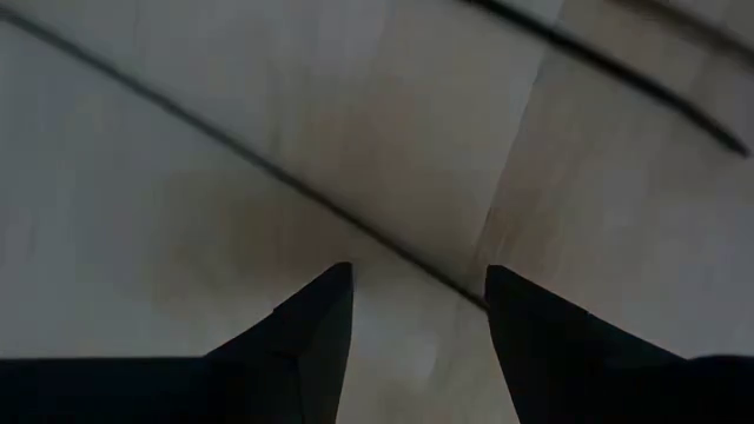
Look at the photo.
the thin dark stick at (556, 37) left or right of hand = right
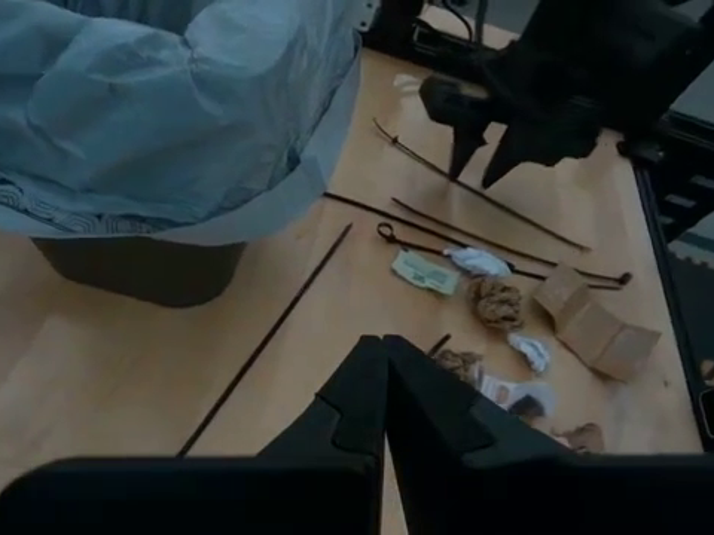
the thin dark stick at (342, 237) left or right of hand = left
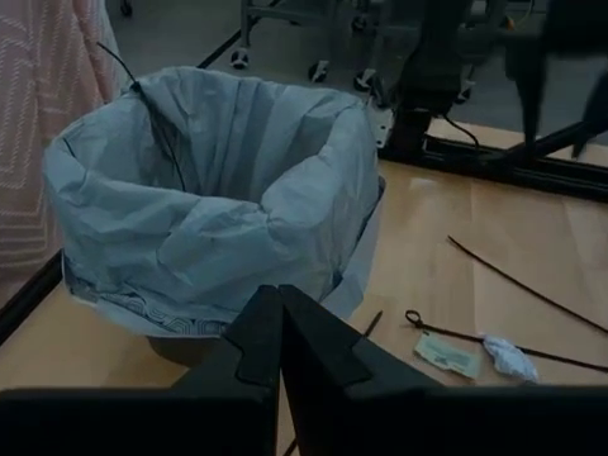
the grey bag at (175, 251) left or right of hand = left
